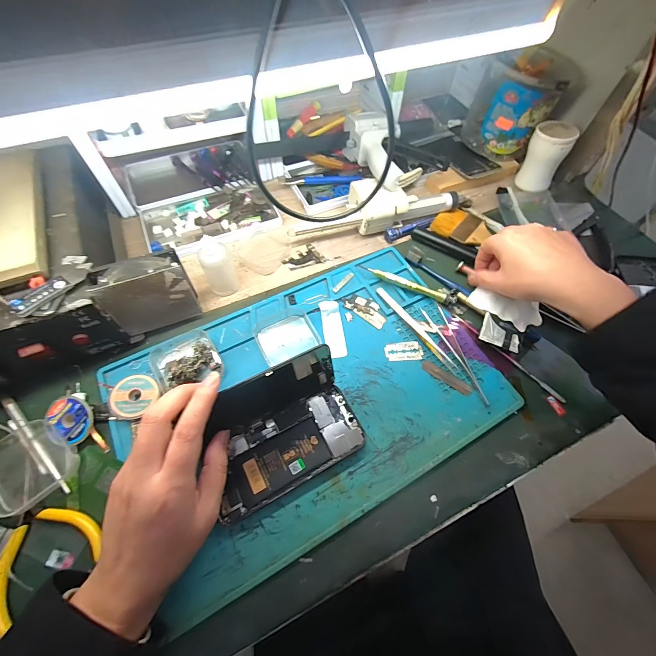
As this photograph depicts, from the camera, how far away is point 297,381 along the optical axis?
32.7cm

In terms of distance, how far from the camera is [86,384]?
335 mm

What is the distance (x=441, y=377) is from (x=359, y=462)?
0.413 ft

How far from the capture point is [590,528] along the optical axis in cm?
92.7

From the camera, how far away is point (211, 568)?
0.260 meters

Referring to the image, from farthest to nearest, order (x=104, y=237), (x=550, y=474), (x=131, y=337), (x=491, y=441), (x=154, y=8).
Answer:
(x=550, y=474), (x=104, y=237), (x=131, y=337), (x=491, y=441), (x=154, y=8)

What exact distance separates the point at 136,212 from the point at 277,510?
424 millimetres

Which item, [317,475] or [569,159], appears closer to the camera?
[317,475]

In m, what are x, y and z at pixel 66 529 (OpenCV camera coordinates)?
(-0.221, 0.170, 0.278)

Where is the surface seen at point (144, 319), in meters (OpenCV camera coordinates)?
(-0.194, -0.008, 0.347)

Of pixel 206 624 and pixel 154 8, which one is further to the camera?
pixel 206 624

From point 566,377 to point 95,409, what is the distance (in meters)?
0.487

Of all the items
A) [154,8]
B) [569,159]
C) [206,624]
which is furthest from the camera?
[569,159]

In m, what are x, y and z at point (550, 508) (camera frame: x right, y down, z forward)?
(0.675, 0.546, 0.971)

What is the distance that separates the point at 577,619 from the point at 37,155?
57.25 inches

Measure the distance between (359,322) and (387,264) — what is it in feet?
0.316

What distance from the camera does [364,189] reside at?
43.3 centimetres

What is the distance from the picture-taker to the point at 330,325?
1.224ft

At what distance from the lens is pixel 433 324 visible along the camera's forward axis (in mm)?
377

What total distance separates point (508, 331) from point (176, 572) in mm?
377

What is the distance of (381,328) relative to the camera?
37.5 cm

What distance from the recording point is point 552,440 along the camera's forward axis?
0.318 metres

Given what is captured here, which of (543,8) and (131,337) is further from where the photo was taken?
(131,337)
